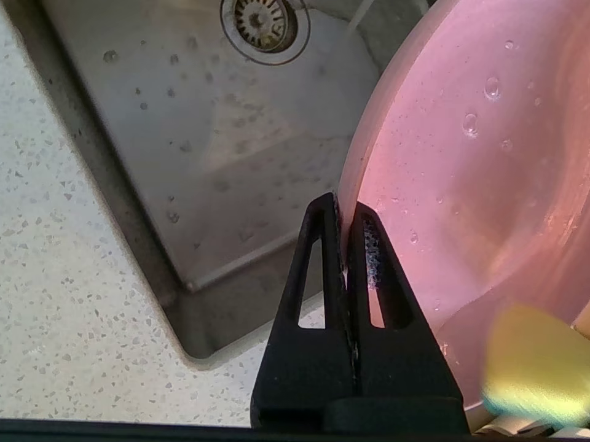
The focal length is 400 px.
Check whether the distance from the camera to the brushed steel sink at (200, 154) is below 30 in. Yep
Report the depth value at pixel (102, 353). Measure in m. 0.247 m
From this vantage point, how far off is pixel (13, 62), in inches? 9.1 in
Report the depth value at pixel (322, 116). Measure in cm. 54.0 cm
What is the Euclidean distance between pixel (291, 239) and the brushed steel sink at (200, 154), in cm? 15.4 cm
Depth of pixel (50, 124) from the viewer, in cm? 23.6 cm
